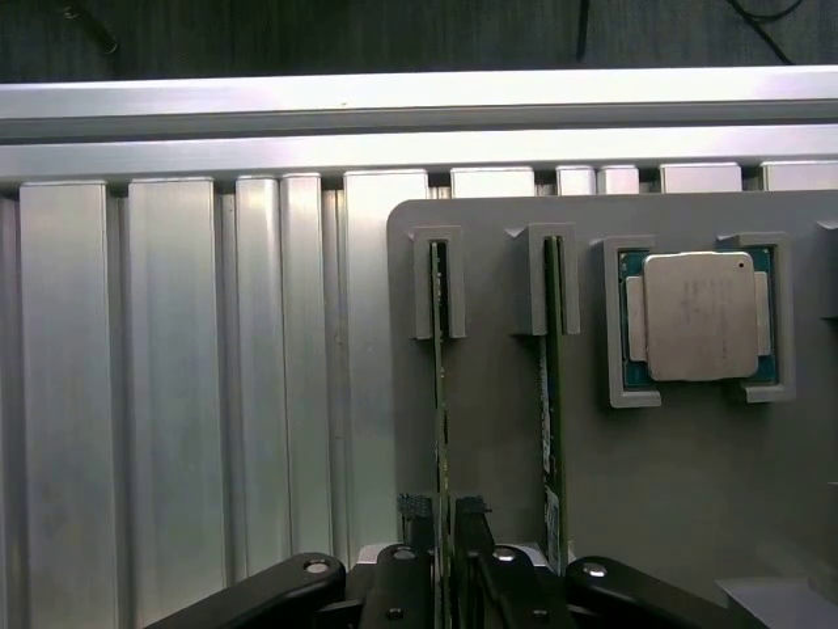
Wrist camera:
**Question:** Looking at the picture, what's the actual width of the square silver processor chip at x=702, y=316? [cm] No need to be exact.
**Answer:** 4

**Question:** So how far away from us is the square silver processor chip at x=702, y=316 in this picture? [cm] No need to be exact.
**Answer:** 17

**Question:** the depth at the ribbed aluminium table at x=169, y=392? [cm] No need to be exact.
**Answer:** 19

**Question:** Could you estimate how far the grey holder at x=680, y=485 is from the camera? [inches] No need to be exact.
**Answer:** 7

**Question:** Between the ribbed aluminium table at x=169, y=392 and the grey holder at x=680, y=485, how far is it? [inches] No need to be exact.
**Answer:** 7

